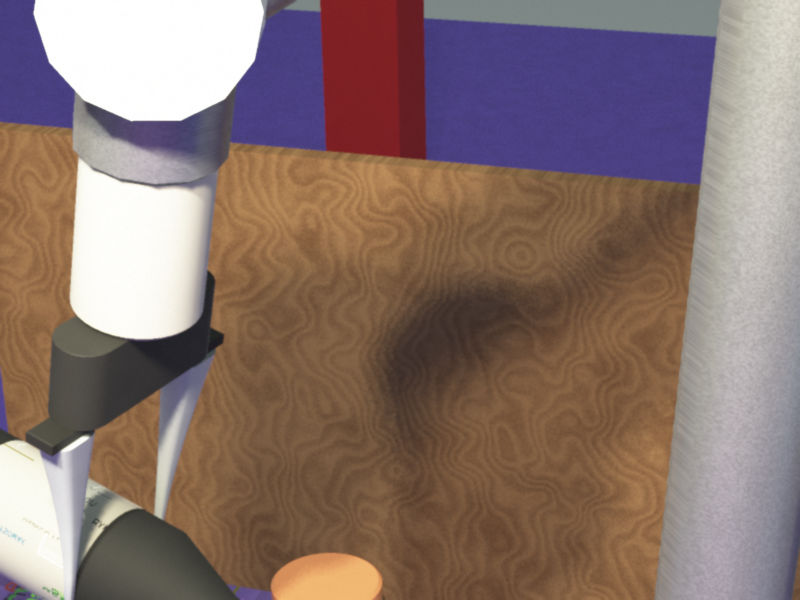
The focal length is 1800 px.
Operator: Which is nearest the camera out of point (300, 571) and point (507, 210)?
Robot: point (300, 571)
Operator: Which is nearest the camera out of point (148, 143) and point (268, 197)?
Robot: point (148, 143)
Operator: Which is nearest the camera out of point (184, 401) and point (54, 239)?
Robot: point (184, 401)
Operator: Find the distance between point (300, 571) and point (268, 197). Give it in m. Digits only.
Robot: 0.5
